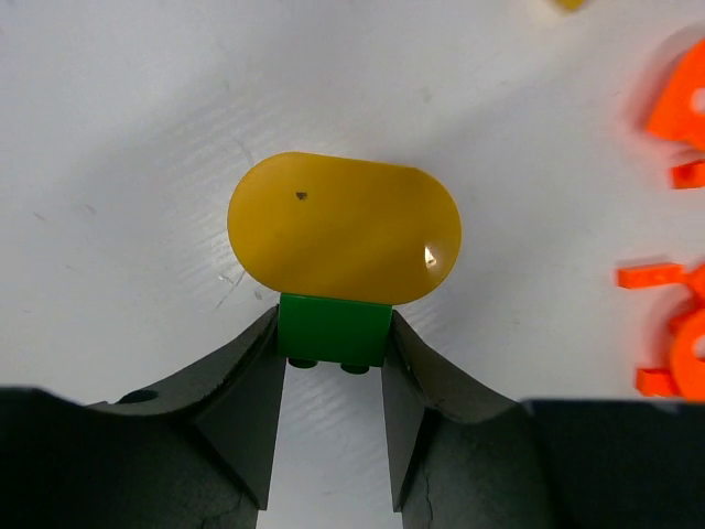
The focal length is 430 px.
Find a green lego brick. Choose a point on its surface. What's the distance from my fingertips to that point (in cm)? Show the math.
Where the fingertips would meet: pixel (333, 318), depth ≈ 14.9 cm
Green lego brick: pixel (322, 330), depth ≈ 12.4 cm
Forward = object depth - fingertip depth = 12.4 - 14.9 = -2.5 cm
Right of the fingertips ≈ -0.2 cm
Down from the fingertips ≈ 0.0 cm
Straight-line distance = sqrt(forward^2 + right^2 + down^2) = sqrt((-2.5)^2 + (-0.2)^2 + 0.0^2) = 2.5 cm
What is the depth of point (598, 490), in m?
0.030
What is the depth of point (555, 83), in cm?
18.1
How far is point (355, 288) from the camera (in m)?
0.120
